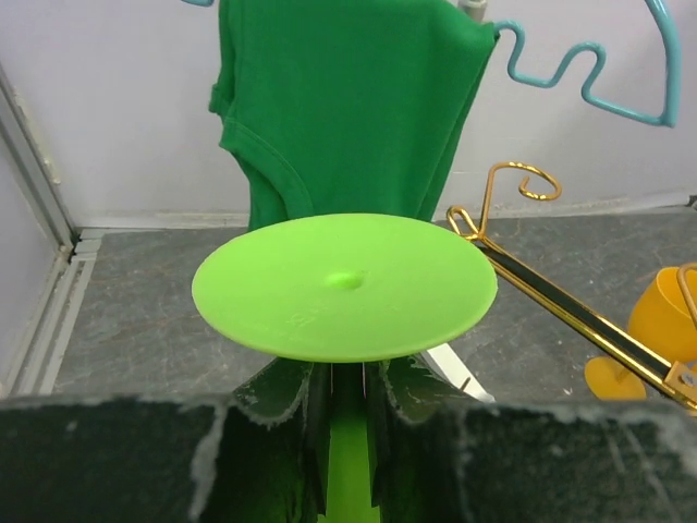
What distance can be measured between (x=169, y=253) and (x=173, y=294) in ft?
0.27

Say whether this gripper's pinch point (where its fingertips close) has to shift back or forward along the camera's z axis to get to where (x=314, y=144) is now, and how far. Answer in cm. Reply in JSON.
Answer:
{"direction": "forward", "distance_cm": 16.1}

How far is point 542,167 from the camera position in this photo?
70.4 cm

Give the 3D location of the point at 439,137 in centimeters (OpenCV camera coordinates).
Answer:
(5.7, -8.4, 28.8)

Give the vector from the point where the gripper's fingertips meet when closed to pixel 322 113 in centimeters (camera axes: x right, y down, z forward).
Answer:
(-2.0, -12.2, 14.7)

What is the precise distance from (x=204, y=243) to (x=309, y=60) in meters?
0.42

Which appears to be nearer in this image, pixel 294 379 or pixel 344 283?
pixel 294 379

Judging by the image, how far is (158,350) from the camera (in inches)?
19.66

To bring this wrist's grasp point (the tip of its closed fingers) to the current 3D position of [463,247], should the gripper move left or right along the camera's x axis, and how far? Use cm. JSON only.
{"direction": "right", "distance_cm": 3.3}

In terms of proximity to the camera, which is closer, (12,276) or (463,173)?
(12,276)

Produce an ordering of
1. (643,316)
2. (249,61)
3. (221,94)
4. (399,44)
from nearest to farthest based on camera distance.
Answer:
(399,44), (249,61), (221,94), (643,316)

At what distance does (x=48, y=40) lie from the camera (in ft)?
1.55

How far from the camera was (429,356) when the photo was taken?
0.51 meters

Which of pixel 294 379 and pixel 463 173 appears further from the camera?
pixel 463 173

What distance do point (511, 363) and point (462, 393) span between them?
502 mm

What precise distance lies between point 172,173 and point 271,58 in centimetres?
38.7

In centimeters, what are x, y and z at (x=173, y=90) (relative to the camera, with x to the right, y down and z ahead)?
(-22.7, -21.2, 52.7)

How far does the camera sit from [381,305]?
9.9 centimetres

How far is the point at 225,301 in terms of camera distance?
100 millimetres

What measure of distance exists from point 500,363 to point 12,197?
66.0 centimetres

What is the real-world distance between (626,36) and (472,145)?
241mm

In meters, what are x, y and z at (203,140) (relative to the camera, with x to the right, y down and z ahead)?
(-0.208, -0.165, 0.579)

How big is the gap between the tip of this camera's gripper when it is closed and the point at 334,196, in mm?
195

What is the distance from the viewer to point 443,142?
293 mm

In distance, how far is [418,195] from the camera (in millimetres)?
323

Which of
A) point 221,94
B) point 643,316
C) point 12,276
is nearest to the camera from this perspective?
point 221,94

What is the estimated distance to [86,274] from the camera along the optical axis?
577 mm
